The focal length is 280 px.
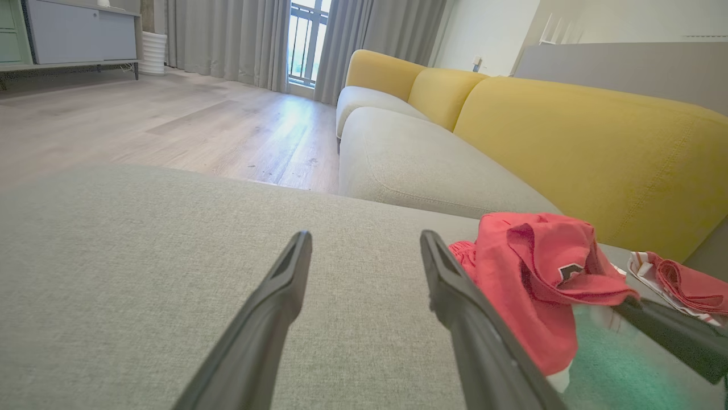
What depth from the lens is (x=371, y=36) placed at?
3.128 m

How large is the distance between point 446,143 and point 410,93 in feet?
6.036

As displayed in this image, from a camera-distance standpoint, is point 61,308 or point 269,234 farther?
point 269,234

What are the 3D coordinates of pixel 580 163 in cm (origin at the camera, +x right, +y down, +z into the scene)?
(60.5, -15.4, 76.1)

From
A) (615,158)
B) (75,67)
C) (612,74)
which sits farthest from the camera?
(75,67)

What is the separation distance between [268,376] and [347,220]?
271mm

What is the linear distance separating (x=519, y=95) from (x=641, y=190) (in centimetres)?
64.9

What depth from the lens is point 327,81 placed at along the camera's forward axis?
331.8 cm

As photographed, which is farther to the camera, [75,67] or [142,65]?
[142,65]

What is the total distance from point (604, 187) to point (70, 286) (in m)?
0.956

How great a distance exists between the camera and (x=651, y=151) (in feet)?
1.969

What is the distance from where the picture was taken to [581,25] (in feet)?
4.955

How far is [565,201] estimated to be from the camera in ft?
2.563

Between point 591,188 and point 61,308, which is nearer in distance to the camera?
point 61,308

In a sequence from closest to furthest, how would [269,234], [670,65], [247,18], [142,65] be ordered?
1. [269,234]
2. [670,65]
3. [142,65]
4. [247,18]

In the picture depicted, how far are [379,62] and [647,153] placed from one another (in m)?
2.340

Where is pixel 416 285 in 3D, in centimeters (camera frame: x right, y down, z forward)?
(4.7, 6.1, 25.3)

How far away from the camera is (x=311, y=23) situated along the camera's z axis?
317.2cm

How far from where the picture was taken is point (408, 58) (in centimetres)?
326.7

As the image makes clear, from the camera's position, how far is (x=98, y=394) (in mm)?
131

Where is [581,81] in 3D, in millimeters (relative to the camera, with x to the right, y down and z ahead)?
(950, -598, 1178)

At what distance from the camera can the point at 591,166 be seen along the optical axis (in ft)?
2.385

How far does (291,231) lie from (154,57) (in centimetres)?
314.8
